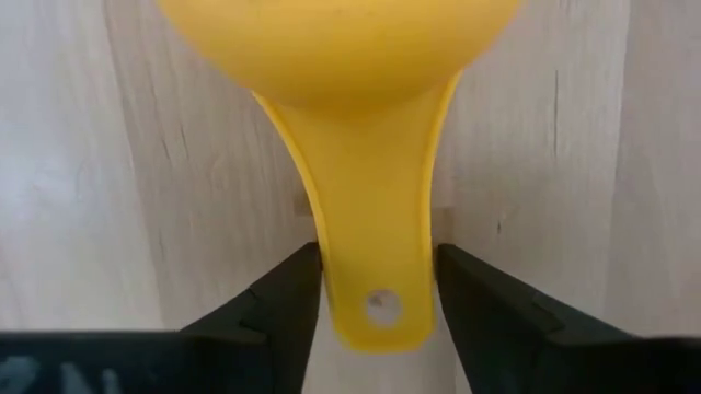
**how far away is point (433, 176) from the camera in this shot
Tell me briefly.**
The range from the camera to point (433, 176) is 96 millimeters.

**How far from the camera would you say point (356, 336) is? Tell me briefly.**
The z-distance from the camera to point (356, 336) is 97 millimeters.

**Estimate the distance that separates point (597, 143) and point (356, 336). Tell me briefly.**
distance from point (597, 143) to point (356, 336) is roughly 82 millimeters

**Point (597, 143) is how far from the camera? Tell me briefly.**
Along the camera's viewing axis, point (597, 143) is 93 millimeters out.

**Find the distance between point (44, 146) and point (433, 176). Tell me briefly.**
Between point (44, 146) and point (433, 176), the distance is 106 millimeters.

